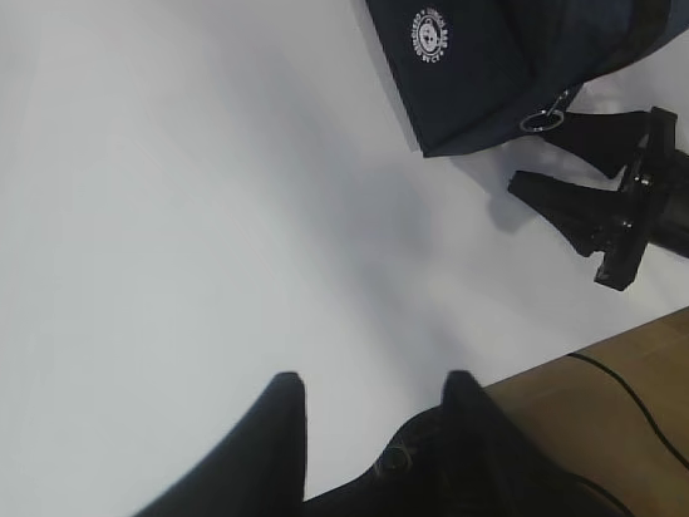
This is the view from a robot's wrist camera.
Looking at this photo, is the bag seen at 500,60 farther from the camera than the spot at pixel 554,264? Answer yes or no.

No

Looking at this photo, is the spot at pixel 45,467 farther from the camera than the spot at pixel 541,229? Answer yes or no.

No

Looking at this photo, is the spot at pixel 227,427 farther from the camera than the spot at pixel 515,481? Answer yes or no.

Yes

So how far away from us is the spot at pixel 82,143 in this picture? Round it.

43 cm

